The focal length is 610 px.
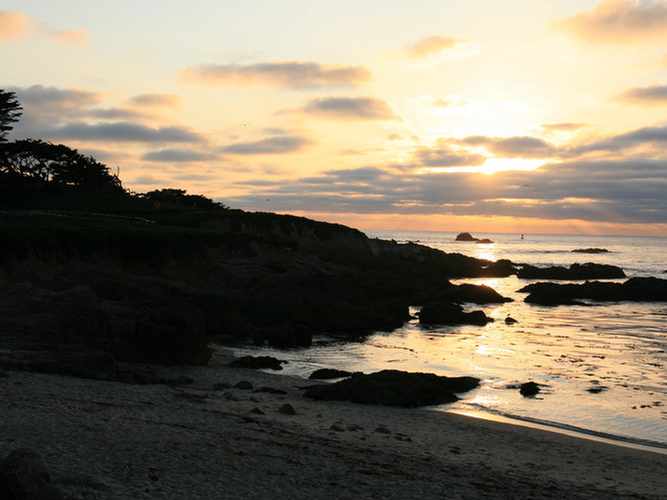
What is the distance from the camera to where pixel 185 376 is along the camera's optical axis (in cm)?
1902

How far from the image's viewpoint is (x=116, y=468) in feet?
29.2

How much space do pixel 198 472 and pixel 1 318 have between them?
43.2 feet

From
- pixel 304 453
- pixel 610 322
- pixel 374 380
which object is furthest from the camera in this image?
pixel 610 322

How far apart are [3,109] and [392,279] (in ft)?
150

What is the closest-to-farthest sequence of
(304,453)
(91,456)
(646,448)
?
(91,456) → (304,453) → (646,448)

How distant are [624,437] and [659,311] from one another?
34460mm

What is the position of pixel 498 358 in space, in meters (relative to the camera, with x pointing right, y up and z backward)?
(6.86, -4.52, -25.30)

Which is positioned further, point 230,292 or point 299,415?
point 230,292

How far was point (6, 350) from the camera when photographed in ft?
55.4

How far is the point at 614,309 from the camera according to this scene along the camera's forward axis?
4560cm

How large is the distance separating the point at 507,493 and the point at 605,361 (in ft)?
54.9

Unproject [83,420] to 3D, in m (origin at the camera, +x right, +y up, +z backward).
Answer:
(-4.55, -3.11, -11.26)

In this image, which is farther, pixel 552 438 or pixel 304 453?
pixel 552 438

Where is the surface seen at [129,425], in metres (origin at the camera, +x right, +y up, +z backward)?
(-3.76, -3.24, -11.37)

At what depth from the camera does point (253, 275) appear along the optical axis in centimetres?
3691

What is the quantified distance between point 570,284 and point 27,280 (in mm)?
45963

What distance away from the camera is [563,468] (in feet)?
39.9

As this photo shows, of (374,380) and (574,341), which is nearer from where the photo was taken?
(374,380)

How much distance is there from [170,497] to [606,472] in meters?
8.57

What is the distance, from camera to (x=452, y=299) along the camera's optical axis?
4673 cm

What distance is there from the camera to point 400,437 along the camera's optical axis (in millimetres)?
13554

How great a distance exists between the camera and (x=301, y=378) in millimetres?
20343
